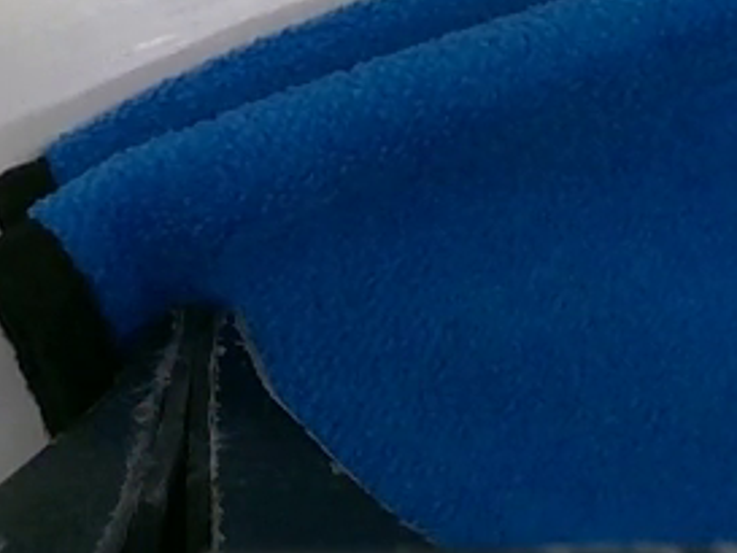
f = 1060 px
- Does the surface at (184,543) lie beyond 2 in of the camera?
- yes
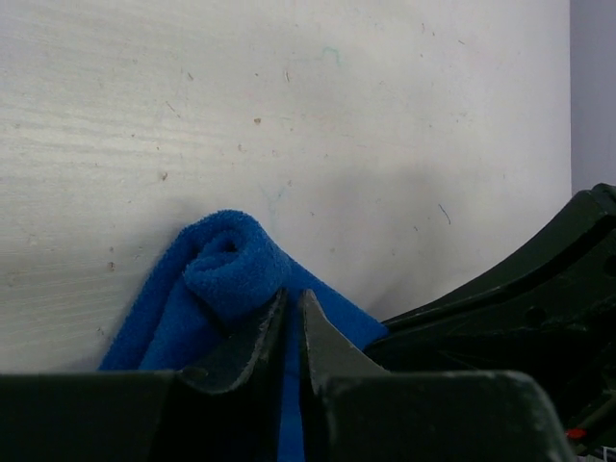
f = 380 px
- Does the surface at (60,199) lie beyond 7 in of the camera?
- no
